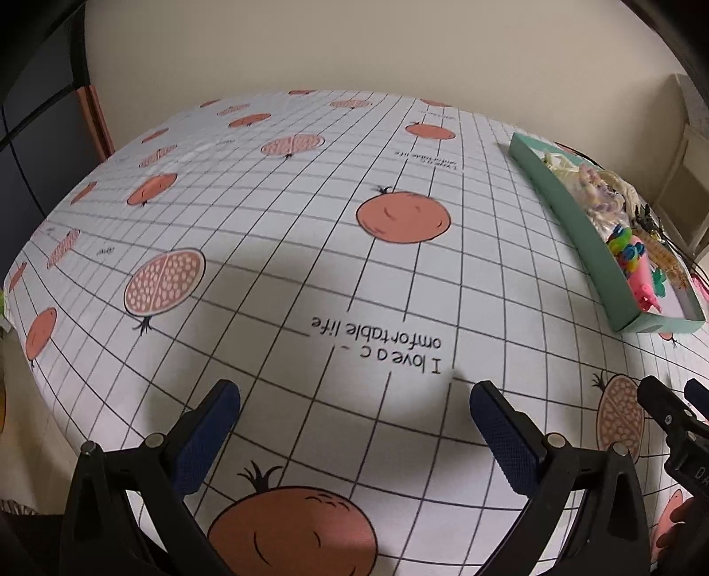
i need the depth for the point at column 316, row 531
(Unit: metres) Reply in plain English.
=> It's about 0.08 m away.
Which has more distance from the camera: the point at column 296, row 357 or the point at column 170, row 261? Reply in plain English.
=> The point at column 170, row 261 sits farther back.
What margin of depth does the point at column 342, row 172 have over the point at column 329, row 425, in metres? Reply in plain English.
=> by 0.12 m
What's the range from the camera to the point at column 567, row 354, in metres? Reply in plain English.
=> The camera is 0.13 m from the point at column 567, row 354.
how far is it the point at column 342, row 172 to the point at column 567, row 354
(Unit: metres) Reply in plain English.
=> 0.23 m or so.
camera to the point at column 234, row 453 distance pls
(Unit: metres) Reply in plain English.
=> Approximately 0.10 m.
